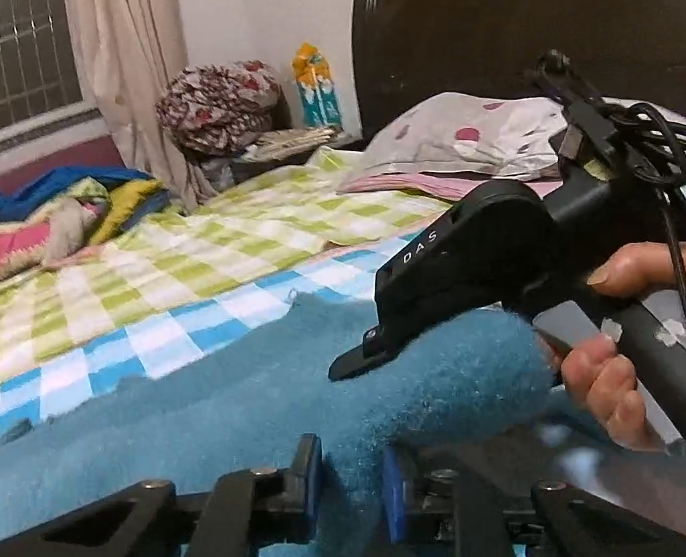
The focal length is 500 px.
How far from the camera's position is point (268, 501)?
0.10m

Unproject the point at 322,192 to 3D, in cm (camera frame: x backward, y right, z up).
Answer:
(-110.2, -4.6, 19.2)

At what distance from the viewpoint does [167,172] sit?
204.6 centimetres

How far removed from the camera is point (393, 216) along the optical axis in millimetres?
826

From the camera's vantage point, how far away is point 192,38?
7.098ft

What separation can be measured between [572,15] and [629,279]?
3.209 ft

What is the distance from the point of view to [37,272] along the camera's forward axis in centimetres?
104.6

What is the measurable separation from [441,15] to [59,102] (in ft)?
5.91

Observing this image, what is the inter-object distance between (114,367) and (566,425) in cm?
41.2

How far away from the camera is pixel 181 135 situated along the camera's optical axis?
191.8cm

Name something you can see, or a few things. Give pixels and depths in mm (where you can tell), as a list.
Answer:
- blue-and-white checked bed cover [183, 329]: 522 mm
- fuzzy teal garment [223, 403]
- pillow [477, 136]: 828 mm

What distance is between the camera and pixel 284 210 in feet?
3.22

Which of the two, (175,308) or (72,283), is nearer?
(175,308)

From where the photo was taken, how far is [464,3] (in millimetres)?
1117

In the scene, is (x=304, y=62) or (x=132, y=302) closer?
(x=132, y=302)

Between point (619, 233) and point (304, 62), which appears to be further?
point (304, 62)

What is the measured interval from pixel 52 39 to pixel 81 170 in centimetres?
82.3

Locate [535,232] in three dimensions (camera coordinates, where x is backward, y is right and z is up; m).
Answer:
(-0.204, 0.082, 0.021)
